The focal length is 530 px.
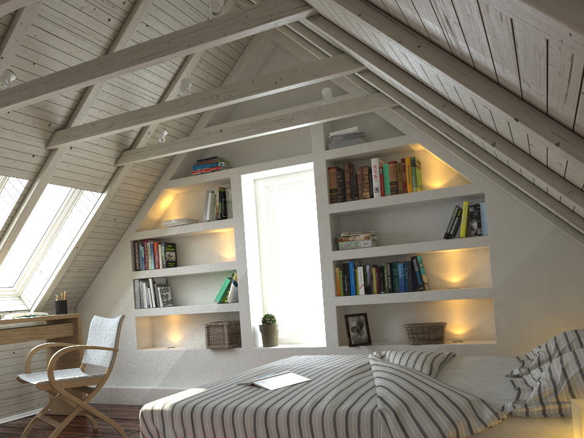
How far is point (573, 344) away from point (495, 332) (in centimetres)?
109

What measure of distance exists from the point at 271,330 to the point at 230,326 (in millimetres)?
359

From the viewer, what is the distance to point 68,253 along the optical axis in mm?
4202

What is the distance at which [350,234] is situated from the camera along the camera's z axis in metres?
3.70

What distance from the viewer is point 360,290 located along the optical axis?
368 cm

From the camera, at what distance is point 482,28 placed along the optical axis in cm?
95

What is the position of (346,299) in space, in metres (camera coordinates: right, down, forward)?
(0.38, 0.56, 3.69)

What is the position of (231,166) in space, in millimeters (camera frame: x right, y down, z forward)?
(-495, -424, 4429)

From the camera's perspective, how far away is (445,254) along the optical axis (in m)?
3.63

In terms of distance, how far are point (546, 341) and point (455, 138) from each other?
1519 millimetres

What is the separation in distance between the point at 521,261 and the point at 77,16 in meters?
2.91

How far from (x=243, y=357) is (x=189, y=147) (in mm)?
1594

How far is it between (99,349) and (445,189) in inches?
93.5

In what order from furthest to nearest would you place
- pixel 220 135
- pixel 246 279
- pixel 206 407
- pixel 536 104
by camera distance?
pixel 246 279 → pixel 220 135 → pixel 206 407 → pixel 536 104

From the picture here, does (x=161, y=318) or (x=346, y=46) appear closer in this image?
(x=346, y=46)

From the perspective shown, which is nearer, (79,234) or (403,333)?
(403,333)

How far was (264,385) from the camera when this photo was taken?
86.2 inches

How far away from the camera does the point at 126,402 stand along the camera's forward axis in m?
4.35

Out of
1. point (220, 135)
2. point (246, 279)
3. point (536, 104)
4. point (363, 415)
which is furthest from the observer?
point (246, 279)

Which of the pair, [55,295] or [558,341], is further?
[55,295]

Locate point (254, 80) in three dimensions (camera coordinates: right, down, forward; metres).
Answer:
(-0.19, -0.70, 2.83)

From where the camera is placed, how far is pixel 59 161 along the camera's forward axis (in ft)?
11.6

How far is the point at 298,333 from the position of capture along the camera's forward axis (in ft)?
13.6
